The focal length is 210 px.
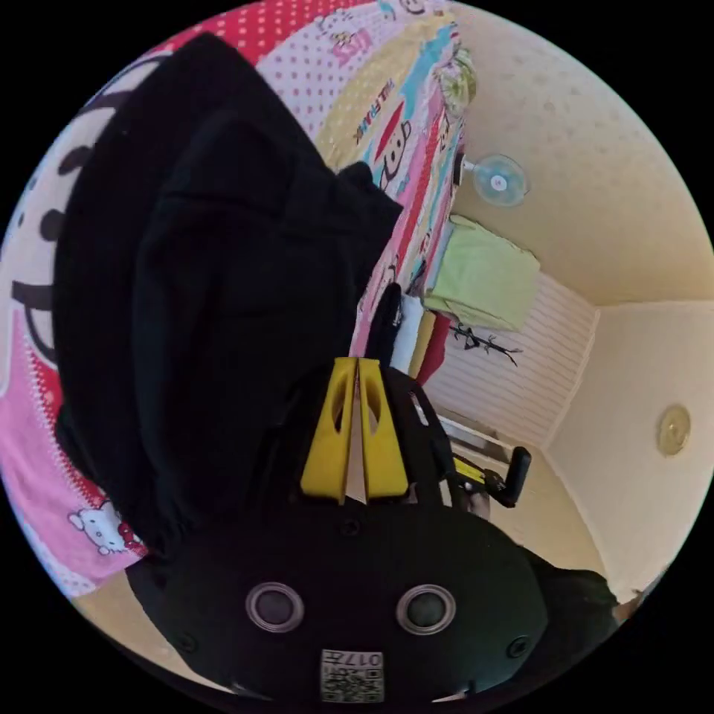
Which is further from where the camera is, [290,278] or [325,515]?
[290,278]

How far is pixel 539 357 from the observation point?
2.190 m

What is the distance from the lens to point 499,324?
7.046 ft

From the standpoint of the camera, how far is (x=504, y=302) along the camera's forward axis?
2018 mm

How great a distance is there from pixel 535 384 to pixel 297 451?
3.329m

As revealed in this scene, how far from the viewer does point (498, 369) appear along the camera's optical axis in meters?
2.432

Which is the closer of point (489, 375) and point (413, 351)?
point (413, 351)

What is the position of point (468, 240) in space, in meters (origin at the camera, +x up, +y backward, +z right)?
(1.375, -1.893, 1.206)

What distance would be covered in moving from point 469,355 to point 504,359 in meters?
0.497

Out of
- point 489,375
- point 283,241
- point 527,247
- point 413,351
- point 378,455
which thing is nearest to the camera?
point 378,455

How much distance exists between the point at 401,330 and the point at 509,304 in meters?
2.169

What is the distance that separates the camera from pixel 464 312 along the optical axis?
88.30 inches

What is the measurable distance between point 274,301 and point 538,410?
11.628 ft

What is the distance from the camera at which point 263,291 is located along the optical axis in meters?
0.167

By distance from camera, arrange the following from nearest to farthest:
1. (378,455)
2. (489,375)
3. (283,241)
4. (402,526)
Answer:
(402,526), (378,455), (283,241), (489,375)

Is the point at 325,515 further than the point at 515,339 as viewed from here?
No

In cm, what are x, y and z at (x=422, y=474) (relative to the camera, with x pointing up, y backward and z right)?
(-3.8, -6.5, 2.2)

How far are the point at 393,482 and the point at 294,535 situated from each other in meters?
0.036

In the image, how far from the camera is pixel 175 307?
103mm

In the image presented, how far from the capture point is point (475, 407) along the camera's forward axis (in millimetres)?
2679

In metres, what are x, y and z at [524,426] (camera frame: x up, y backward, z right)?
(-0.923, -2.472, 2.478)

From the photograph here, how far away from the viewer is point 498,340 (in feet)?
7.667

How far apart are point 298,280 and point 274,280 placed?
29 mm
